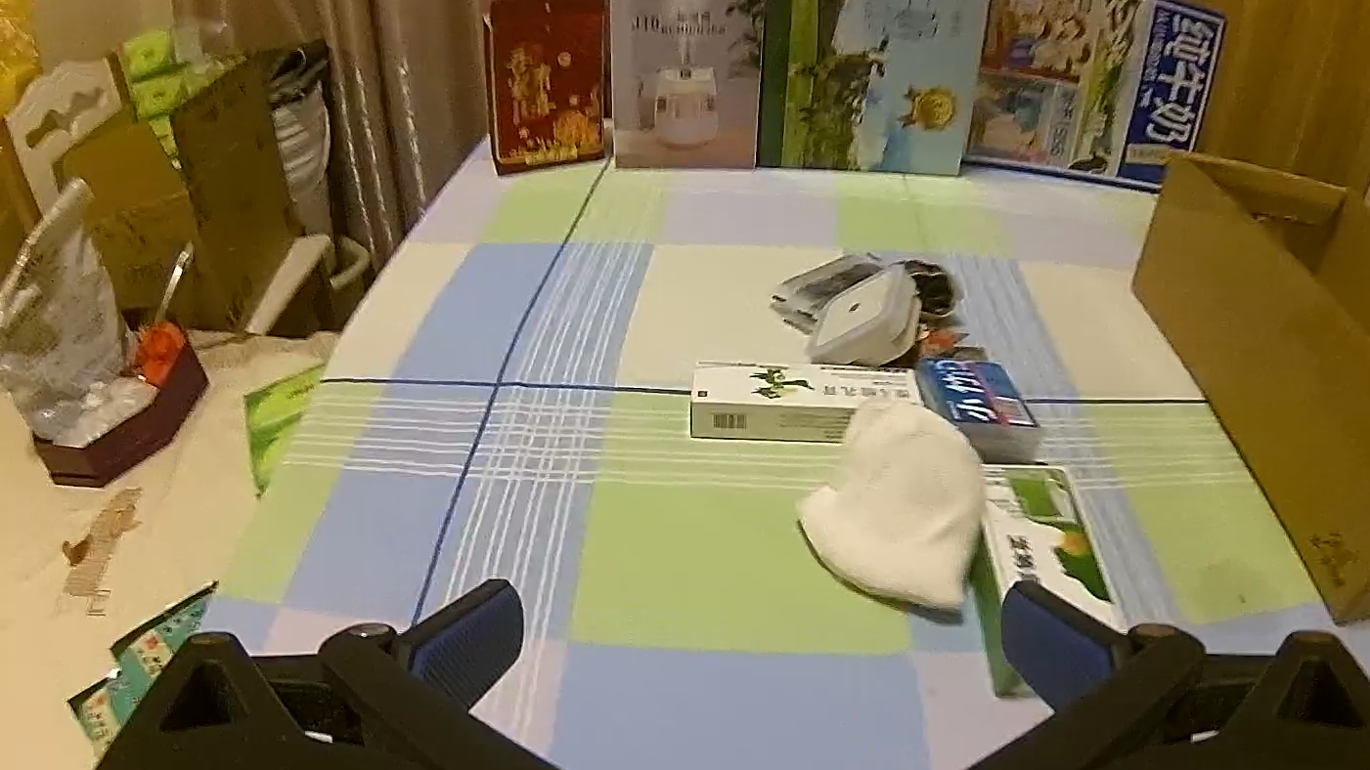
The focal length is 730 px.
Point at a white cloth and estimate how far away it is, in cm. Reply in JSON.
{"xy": [893, 524], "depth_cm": 31.7}
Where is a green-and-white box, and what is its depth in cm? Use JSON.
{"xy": [735, 401], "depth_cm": 38.8}
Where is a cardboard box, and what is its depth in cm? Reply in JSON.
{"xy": [225, 202], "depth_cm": 90.2}
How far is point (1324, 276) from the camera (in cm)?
52.0
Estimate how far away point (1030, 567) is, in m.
0.299
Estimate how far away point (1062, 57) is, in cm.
62.8
